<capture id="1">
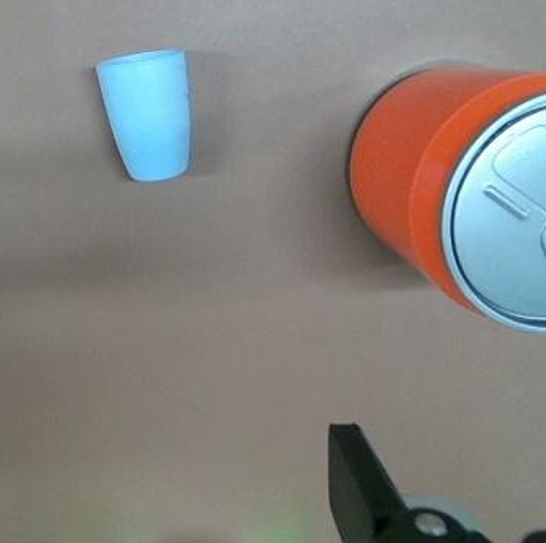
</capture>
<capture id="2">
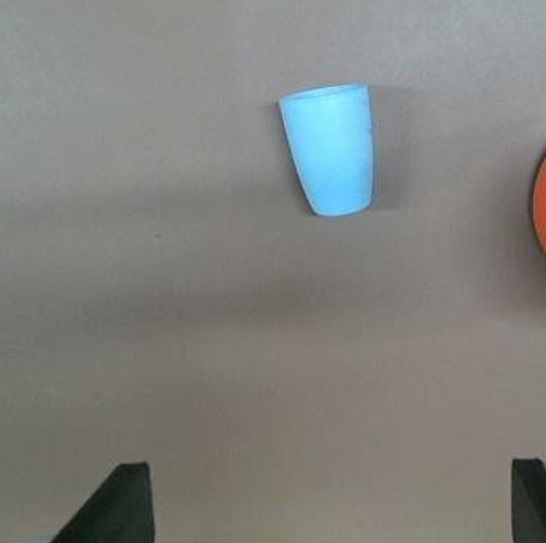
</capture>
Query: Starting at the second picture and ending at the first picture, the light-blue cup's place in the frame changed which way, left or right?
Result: left
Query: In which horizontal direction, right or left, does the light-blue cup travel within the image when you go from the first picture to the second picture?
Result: right
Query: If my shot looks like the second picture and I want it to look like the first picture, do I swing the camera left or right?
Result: right
